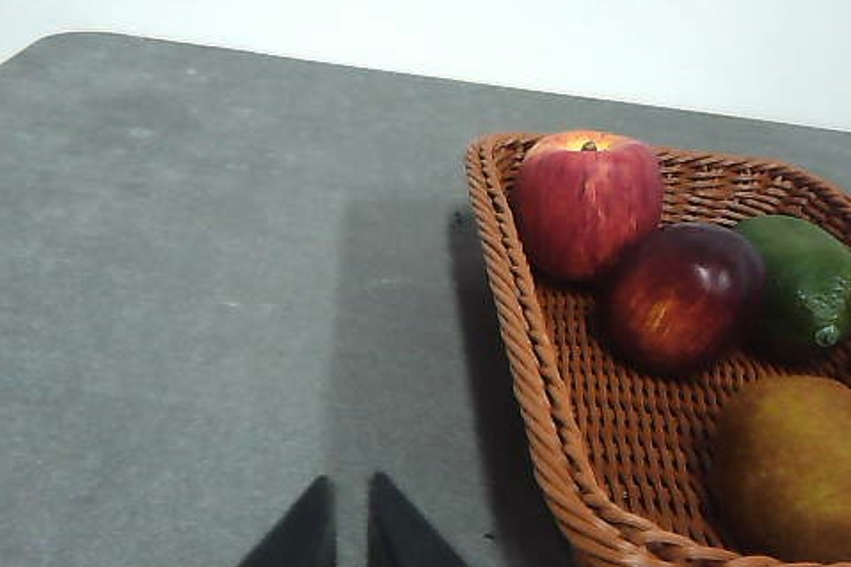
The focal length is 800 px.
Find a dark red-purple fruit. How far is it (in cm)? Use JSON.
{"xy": [684, 292], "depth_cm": 31.9}
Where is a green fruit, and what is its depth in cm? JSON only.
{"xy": [805, 281], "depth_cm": 33.9}
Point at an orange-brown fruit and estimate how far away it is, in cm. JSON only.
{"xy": [809, 470], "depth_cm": 25.0}
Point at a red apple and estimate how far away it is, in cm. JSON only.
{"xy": [588, 199], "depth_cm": 36.2}
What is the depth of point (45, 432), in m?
0.286
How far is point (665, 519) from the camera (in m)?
0.276
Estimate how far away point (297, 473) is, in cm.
28.4
